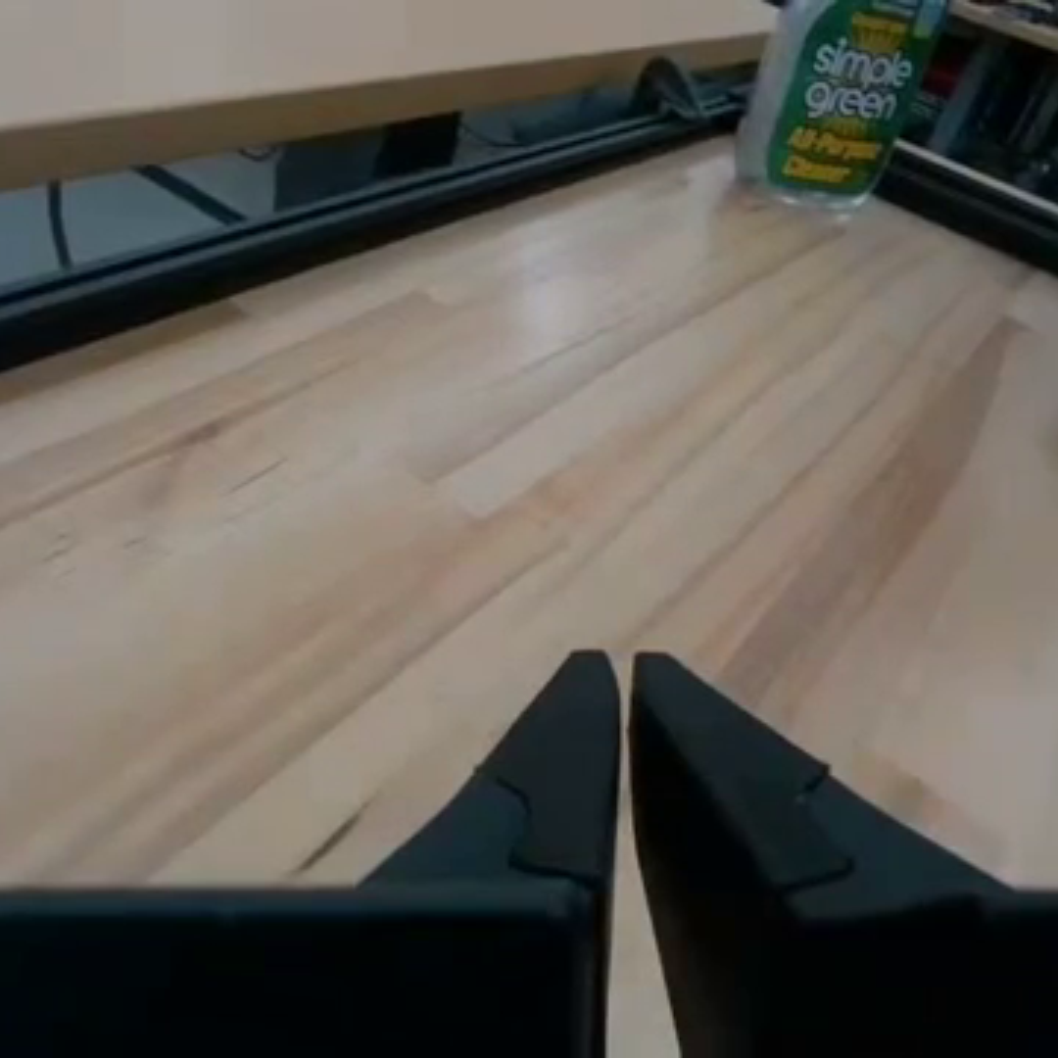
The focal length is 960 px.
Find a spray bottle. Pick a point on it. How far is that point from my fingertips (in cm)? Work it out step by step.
Where the fingertips would meet: pixel (643, 705), depth ≈ 11.0 cm
Spray bottle: pixel (850, 45), depth ≈ 58.2 cm
Forward = object depth - fingertip depth = 58.2 - 11.0 = 47.2 cm
Right of the fingertips ≈ 17.2 cm
Down from the fingertips ≈ -32.3 cm
Straight-line distance = √(forward² + right² + down²) = √(47.2² + 17.2² + (-32.3)²) = 59.7 cm
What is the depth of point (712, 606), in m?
0.32
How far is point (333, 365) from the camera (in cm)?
37.5
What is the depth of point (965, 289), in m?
0.60
